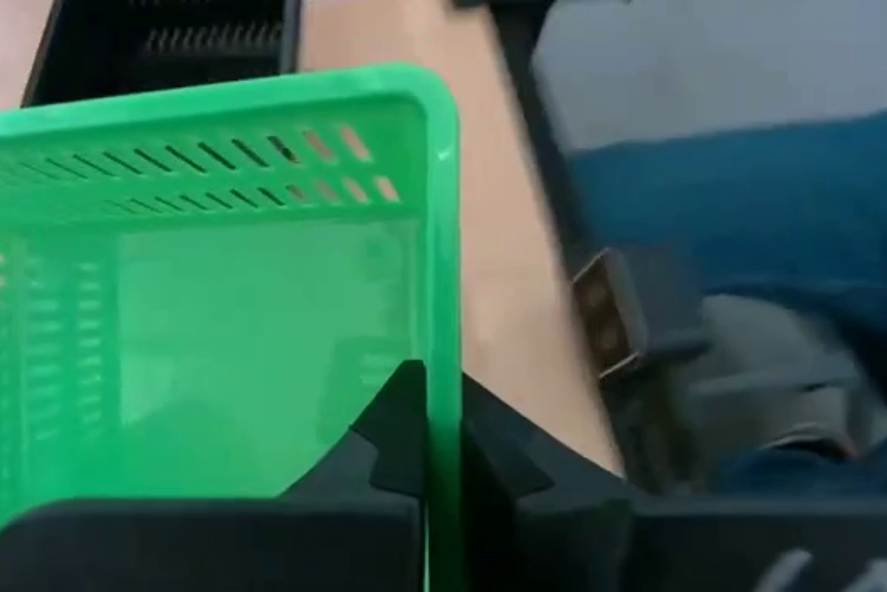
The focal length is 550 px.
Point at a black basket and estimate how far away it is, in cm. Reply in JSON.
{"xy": [136, 37], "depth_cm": 28.7}
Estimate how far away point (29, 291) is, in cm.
17.5
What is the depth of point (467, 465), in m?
0.071
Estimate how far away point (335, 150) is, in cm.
11.1
